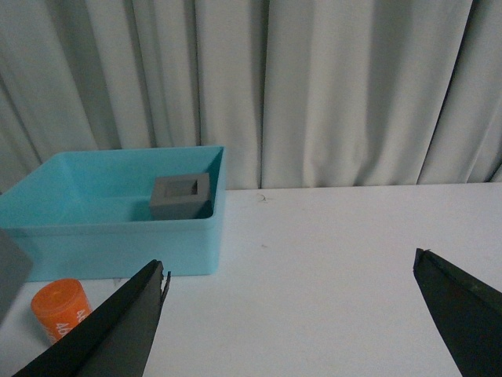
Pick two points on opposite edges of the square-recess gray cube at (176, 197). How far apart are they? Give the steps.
Physical size ≈ 8.7 cm
Opposite edges: (151, 199), (209, 195)
Apparent size = √((209 - 151)² + (199 - 195)²) = 58 px
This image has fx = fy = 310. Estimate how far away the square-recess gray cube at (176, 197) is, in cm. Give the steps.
Depth = focal length · physical size / apparent size = 310 · 8.7 / 58 = 46.5 cm
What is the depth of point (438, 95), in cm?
51.4
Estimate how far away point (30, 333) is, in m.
0.366
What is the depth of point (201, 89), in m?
0.521
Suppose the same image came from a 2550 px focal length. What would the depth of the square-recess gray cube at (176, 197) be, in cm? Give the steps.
Depth = focal length · physical size / apparent size = 2550 · 8.7 / 58 = 382.5 cm
